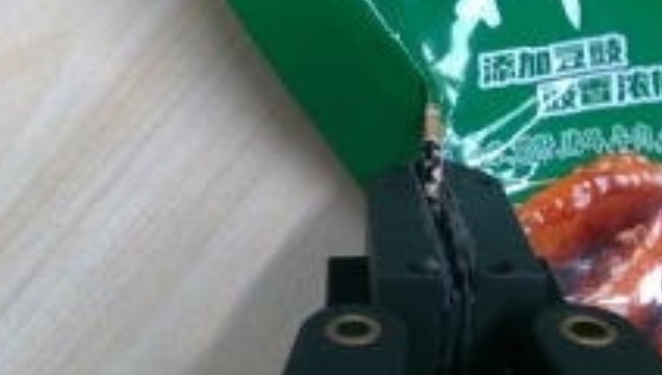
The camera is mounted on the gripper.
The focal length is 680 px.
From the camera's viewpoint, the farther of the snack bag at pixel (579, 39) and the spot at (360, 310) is the snack bag at pixel (579, 39).
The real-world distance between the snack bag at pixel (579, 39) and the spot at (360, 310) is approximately 75mm.
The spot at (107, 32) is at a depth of 133mm.
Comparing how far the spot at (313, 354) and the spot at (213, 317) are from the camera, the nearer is the spot at (313, 354).
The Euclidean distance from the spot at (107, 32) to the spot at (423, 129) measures 70mm.
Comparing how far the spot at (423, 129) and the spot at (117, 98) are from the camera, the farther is the spot at (117, 98).
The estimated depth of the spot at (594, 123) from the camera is 116mm.
